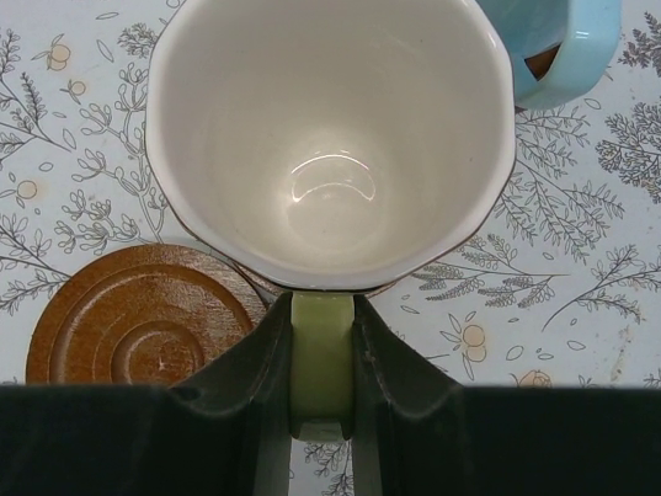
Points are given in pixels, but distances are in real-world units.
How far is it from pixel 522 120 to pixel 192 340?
193 mm

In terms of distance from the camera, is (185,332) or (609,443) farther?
(185,332)

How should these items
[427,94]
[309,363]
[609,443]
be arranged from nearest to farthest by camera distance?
1. [609,443]
2. [309,363]
3. [427,94]

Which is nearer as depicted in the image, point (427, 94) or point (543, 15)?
point (427, 94)

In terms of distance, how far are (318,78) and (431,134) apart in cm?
3.6

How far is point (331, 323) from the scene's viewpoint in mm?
113

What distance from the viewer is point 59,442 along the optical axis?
0.032 metres

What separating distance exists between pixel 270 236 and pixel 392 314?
9.9 cm

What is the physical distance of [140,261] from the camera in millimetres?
214

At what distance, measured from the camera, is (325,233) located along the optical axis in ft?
0.511

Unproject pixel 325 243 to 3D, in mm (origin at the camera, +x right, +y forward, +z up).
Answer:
(-2, 155, 2)

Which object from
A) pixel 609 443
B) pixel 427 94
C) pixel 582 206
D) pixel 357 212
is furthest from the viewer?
pixel 582 206

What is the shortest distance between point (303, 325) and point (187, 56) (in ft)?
0.219

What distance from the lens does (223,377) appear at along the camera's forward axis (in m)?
0.083

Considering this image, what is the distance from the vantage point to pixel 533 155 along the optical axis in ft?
0.795

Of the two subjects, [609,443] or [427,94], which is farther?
[427,94]

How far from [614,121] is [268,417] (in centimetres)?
25.4

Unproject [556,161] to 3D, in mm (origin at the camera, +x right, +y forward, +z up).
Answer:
(114, 243, 43)

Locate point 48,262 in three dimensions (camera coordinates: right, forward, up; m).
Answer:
(-0.131, 0.223, -0.007)

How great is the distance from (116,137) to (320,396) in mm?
181

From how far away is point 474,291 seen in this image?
23.3 centimetres

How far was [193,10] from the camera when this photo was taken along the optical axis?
10.6 centimetres

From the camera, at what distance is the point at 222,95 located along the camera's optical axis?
0.400 feet
